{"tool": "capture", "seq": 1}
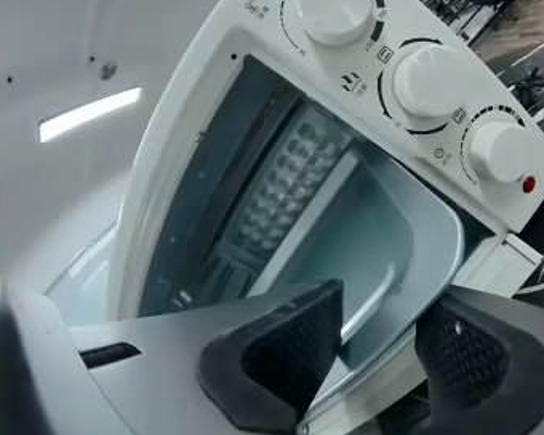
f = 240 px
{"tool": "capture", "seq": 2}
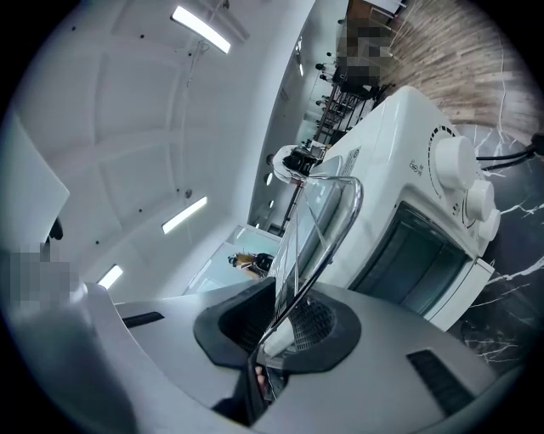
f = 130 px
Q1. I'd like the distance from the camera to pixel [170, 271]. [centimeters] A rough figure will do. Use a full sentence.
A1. From the look of it, pixel [170, 271] is 243 centimeters from the camera.

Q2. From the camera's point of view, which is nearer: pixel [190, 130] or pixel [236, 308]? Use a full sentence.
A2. Comparing how far pixel [190, 130] and pixel [236, 308] are from the camera, the nearer is pixel [236, 308].

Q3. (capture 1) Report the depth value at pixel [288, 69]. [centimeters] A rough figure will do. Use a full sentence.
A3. In camera coordinates, pixel [288, 69] has a depth of 11 centimeters.

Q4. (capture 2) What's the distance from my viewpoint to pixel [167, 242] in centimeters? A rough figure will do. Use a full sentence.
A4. In camera coordinates, pixel [167, 242] has a depth of 259 centimeters.

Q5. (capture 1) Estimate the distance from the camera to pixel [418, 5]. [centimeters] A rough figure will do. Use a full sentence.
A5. Pixel [418, 5] is at a depth of 8 centimeters.

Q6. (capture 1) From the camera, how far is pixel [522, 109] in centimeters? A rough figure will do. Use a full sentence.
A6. The distance between the camera and pixel [522, 109] comes out to 8 centimeters.

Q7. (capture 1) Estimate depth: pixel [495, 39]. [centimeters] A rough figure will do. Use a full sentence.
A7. The depth of pixel [495, 39] is 127 centimeters.

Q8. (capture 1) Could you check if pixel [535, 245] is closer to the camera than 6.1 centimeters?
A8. no

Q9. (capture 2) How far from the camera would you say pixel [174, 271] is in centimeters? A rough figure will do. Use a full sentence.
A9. The estimated depth of pixel [174, 271] from the camera is 250 centimeters.

